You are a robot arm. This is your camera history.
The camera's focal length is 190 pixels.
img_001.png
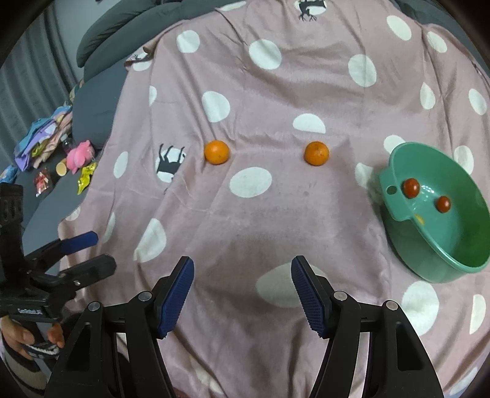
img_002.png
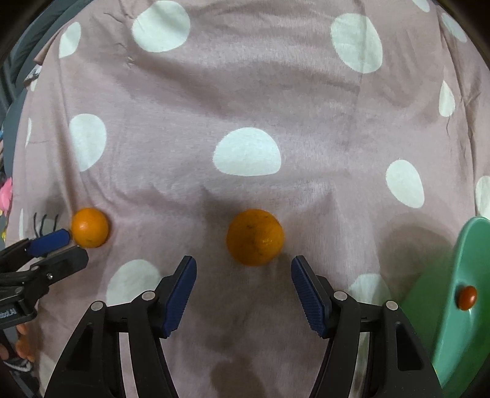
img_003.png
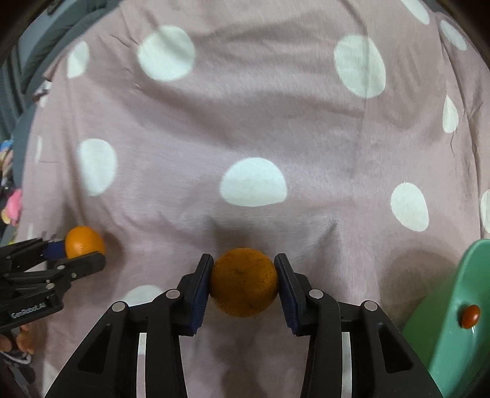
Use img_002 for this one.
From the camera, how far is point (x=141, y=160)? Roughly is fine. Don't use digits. Sixteen centimetres
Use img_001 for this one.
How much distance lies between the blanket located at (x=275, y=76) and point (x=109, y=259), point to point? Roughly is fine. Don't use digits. Thirty-eight centimetres
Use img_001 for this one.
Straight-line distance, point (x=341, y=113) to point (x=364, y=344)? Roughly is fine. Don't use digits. Thirty-nine centimetres
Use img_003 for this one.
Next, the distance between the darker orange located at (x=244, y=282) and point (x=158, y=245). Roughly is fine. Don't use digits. Thirteen centimetres
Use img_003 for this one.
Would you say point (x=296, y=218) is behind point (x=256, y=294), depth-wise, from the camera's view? Yes
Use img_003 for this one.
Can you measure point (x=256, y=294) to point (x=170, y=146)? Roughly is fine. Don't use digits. Eighteen centimetres
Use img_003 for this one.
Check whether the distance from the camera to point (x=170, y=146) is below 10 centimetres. No
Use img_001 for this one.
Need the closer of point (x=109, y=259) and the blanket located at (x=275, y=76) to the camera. Point (x=109, y=259)
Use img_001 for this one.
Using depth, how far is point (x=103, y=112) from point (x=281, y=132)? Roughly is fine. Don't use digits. Fifty-eight centimetres
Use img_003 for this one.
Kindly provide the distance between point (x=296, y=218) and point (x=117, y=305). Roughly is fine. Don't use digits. Fourteen centimetres
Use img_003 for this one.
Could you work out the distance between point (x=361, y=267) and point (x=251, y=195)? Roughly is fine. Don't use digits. Twelve centimetres
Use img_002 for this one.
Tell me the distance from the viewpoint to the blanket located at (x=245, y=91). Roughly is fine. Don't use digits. Sixteen centimetres
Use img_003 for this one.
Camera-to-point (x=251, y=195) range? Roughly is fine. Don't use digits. Eighteen centimetres
